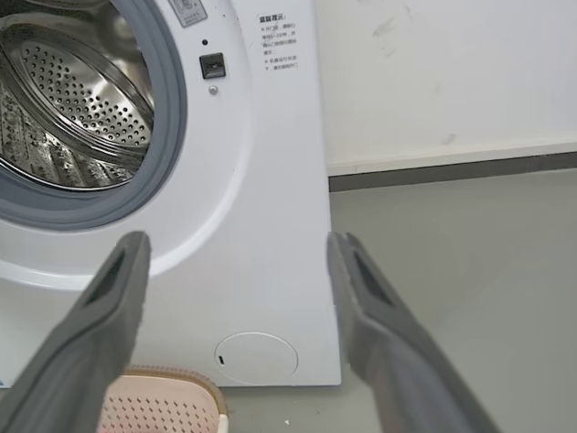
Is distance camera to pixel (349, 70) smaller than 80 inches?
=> yes
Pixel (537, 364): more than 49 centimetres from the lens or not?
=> yes
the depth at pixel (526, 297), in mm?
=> about 802 millimetres
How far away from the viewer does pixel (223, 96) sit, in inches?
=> about 17 inches
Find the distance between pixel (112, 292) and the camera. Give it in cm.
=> about 9 centimetres
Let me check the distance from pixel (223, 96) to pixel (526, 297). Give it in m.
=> about 0.64 metres
